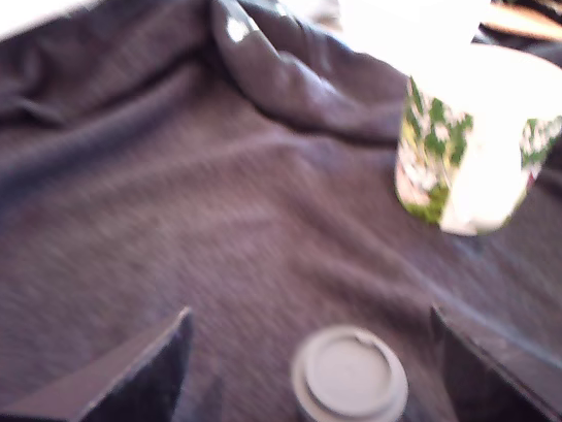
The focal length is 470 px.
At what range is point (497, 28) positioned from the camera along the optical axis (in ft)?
1.45

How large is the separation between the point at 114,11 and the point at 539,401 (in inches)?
14.84

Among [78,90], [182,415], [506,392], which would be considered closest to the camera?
[506,392]

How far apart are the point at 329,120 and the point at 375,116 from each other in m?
0.04

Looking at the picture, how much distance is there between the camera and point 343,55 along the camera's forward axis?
0.39m

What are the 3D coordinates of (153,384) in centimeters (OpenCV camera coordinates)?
(-2.8, 3.9, 10.5)

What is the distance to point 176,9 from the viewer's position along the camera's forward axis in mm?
360

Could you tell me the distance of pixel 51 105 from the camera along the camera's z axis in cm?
34.2

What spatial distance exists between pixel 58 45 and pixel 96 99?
6.1 centimetres

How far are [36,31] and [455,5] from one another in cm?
32.7

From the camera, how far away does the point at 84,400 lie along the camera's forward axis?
84 millimetres

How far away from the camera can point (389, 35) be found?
37.8 centimetres

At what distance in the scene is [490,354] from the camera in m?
0.10

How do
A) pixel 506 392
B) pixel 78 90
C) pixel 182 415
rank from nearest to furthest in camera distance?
pixel 506 392 < pixel 182 415 < pixel 78 90

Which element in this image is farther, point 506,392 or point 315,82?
point 315,82

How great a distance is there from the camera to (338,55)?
388 mm

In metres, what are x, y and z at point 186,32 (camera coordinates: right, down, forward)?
(-0.073, -0.137, 0.361)

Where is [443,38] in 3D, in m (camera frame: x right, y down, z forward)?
(0.136, -0.144, 0.387)

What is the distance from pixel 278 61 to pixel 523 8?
318 mm

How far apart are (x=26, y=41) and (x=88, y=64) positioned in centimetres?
4.9

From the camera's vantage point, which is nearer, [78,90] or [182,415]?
[182,415]

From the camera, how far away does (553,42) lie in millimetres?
442

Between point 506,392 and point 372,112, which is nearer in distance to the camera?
point 506,392
